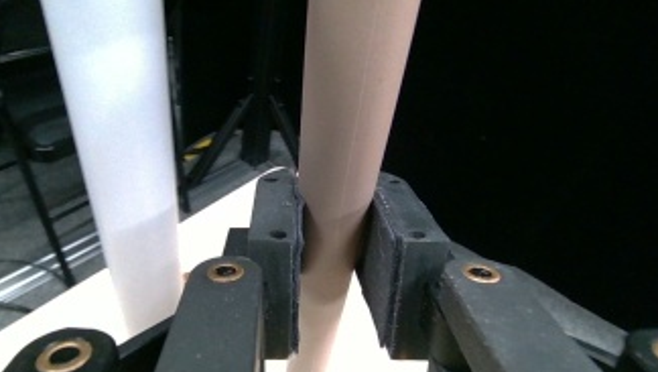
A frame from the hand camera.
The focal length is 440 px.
the spot at pixel 234,11 distance to camera (cm):
142.5
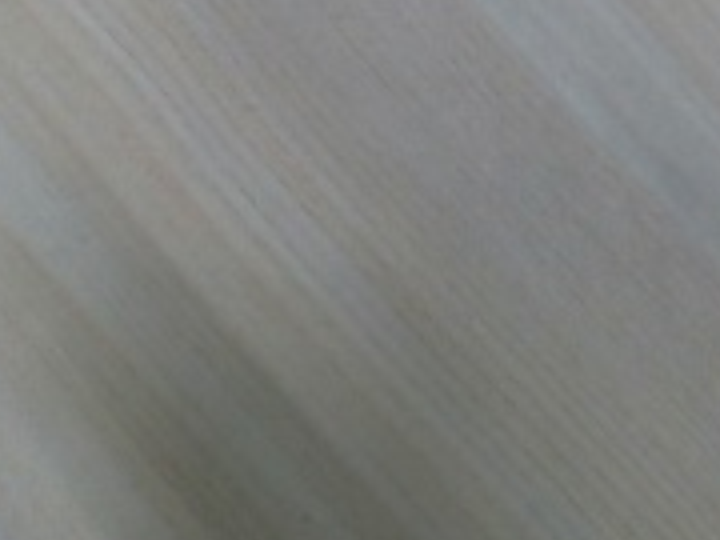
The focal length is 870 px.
the spot at pixel 506,190 distance to camera (cm):
14.4
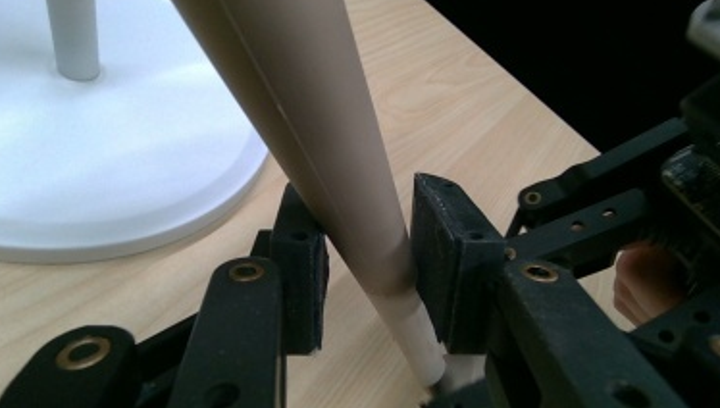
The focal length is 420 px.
the spot at pixel 51,266 distance to camera (cm):
16.2
